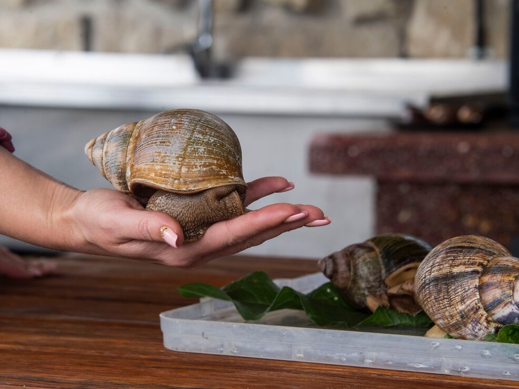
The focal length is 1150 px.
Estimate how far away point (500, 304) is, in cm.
68.5
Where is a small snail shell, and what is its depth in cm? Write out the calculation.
Location: (176, 167)
Opposite edges: (93, 139), (244, 189)
Span in the image = √((244 − 93)² + (189 − 139)²) = 159 px
Actual span ≈ 10.5 cm
Distance = focal length × actual span / span in the image = 1150 × 10.5 / 159 = 75.9 cm
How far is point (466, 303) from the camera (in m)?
0.69
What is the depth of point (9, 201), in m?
0.80
